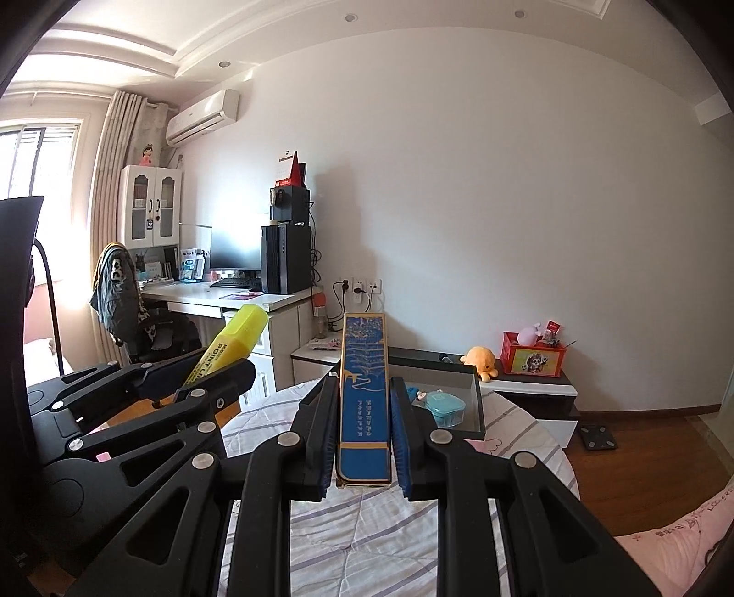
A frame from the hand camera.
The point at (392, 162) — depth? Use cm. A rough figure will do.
145
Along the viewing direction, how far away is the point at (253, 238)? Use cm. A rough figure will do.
165
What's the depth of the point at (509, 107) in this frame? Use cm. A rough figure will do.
115
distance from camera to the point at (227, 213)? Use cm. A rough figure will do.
187
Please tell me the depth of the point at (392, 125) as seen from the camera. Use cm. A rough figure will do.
139
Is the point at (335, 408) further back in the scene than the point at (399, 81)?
No
